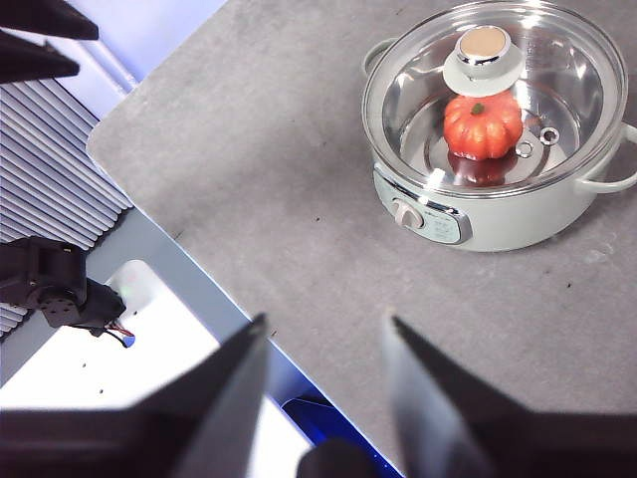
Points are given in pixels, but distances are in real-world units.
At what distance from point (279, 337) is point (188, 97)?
467mm

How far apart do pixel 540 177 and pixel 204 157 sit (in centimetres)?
49.2

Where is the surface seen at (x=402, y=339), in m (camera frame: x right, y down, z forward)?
(0.019, 0.026, 0.113)

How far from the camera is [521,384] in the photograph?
1.440ft

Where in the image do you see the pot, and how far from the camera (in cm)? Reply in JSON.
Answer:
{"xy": [503, 130], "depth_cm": 44.7}

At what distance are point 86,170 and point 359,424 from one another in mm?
1340

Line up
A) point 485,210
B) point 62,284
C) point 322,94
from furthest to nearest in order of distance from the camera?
1. point 322,94
2. point 62,284
3. point 485,210

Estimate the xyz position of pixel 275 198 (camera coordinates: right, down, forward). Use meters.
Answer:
(-0.072, -0.054, 0.626)

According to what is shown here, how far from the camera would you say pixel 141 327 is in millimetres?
602

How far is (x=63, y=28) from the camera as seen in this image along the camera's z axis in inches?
11.70

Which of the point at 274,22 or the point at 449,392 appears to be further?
the point at 274,22

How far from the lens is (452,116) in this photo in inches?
18.47

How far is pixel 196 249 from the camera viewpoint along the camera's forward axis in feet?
2.04

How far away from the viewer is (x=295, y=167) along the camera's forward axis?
64.0 cm

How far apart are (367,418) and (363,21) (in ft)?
1.96

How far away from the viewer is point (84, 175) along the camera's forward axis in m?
1.46

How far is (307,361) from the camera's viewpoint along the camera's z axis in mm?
512

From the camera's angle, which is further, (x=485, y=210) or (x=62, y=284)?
(x=62, y=284)
